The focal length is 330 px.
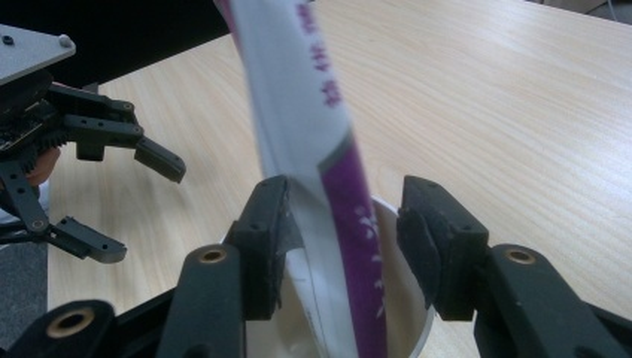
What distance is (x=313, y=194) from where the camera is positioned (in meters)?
0.10

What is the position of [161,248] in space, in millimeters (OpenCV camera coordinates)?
(-117, 53, 245)

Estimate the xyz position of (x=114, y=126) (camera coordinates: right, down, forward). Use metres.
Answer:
(-0.143, -0.037, 0.229)

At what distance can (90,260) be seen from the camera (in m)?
0.25

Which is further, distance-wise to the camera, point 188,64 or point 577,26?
point 188,64

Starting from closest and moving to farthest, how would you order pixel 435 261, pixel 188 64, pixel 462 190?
1. pixel 435 261
2. pixel 462 190
3. pixel 188 64

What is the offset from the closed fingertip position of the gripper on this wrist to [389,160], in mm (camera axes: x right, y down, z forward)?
(53, -22, 156)

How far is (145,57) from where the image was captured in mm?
566

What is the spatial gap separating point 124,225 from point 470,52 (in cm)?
38.6

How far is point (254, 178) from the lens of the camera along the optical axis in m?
0.28

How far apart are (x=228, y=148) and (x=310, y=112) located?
0.23 metres

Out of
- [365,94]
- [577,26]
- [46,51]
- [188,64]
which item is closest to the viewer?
[46,51]

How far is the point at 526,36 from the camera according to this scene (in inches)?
14.29

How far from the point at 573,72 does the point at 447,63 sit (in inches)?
4.49

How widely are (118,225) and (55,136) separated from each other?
0.09 meters

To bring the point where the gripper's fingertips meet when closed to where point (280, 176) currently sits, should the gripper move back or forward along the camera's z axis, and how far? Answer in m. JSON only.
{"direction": "back", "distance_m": 0.021}

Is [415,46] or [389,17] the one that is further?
[389,17]

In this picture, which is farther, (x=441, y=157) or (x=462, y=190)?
(x=441, y=157)

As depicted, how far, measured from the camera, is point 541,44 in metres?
0.35

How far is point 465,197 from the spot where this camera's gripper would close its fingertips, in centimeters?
15.6

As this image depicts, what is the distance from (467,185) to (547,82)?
15.8cm

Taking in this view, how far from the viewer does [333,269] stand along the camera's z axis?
11.7 centimetres

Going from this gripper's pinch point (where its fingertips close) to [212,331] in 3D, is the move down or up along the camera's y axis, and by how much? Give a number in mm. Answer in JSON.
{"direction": "down", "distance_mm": 17}

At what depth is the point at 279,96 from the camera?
0.09 meters

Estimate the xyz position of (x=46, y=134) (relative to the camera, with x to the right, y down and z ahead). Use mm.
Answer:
(-172, -28, 206)

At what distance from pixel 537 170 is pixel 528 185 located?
0.059 feet

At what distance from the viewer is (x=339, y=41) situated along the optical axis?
42.1 centimetres
